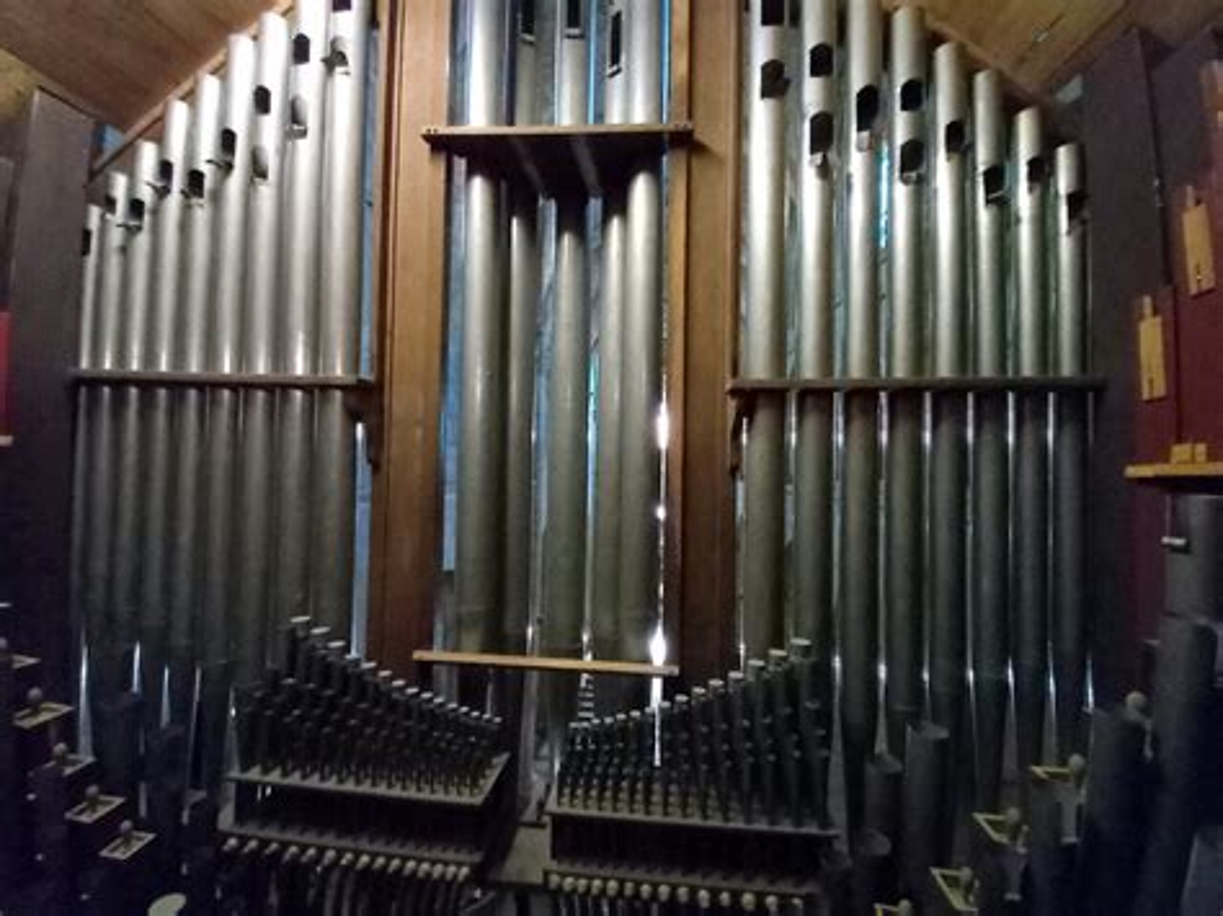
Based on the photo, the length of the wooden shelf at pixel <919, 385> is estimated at 118 cm.
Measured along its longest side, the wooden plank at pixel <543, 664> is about 88 cm.
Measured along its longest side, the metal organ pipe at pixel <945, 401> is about 237 cm.
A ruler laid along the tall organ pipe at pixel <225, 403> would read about 269 cm.
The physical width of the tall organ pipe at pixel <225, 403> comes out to 9 cm.
